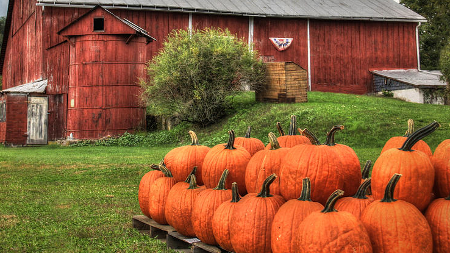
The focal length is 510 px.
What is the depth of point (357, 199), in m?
3.861
